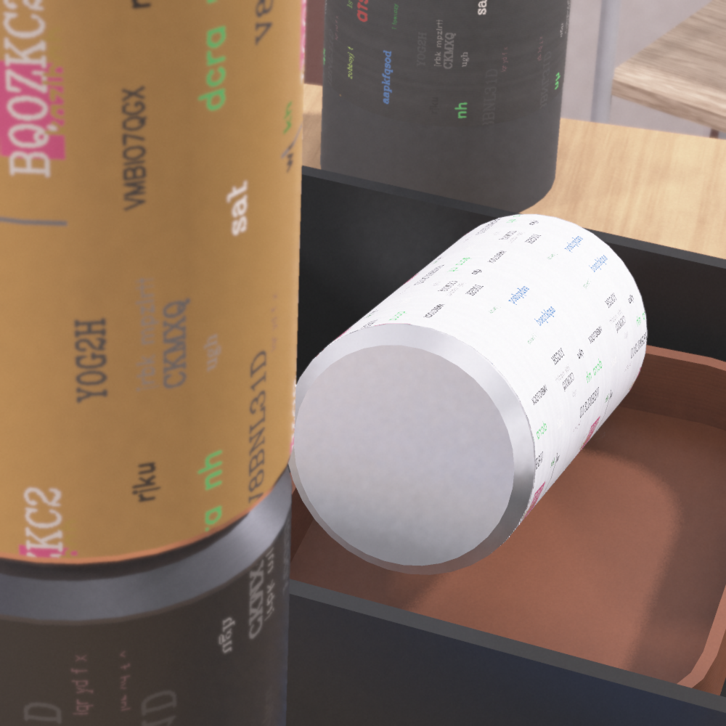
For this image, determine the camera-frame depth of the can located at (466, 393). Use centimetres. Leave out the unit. 63.0
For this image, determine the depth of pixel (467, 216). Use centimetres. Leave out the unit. 78.6
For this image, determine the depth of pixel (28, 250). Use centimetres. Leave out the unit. 34.1
